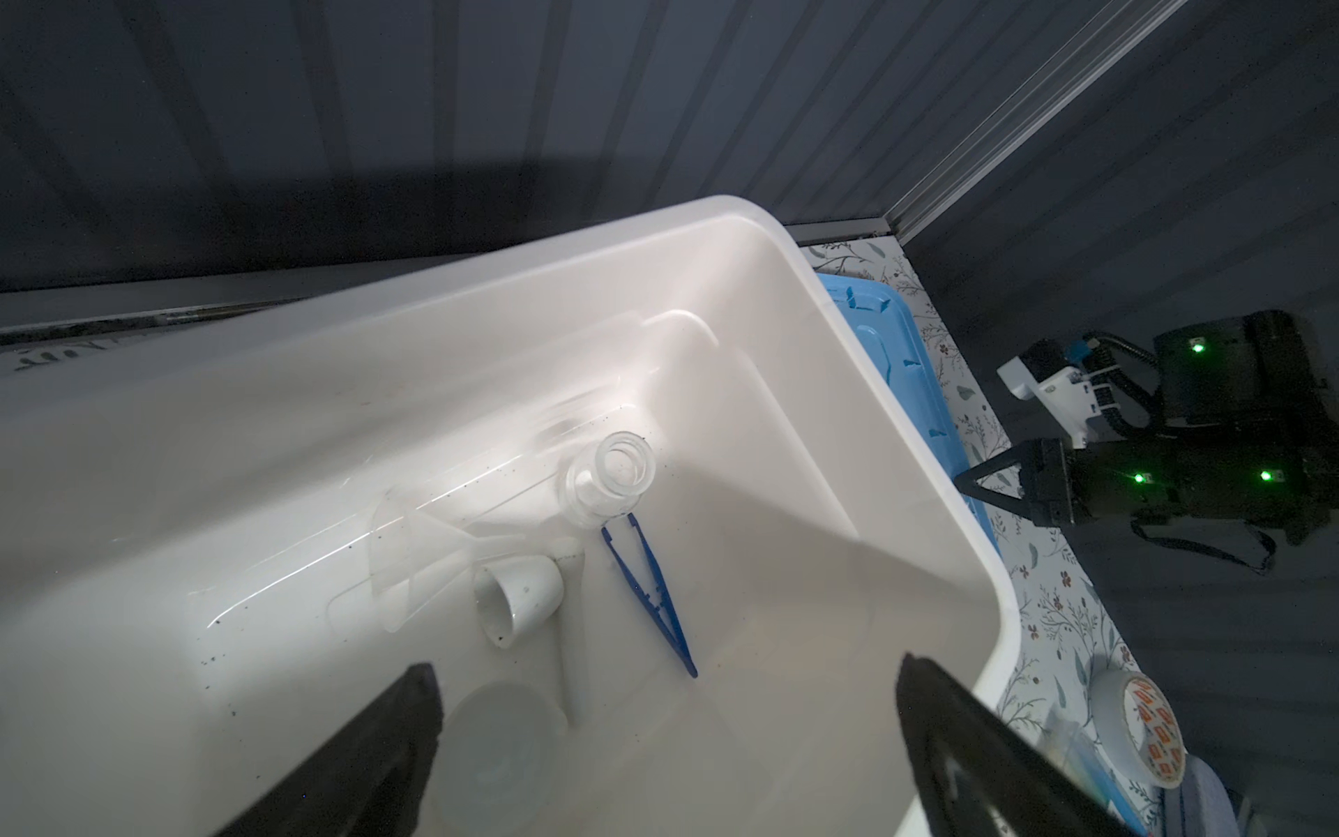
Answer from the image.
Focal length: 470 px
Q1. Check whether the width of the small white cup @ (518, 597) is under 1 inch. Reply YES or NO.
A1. NO

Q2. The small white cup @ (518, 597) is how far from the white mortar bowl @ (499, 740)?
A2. 3.1 inches

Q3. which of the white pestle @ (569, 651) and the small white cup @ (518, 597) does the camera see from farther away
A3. The white pestle

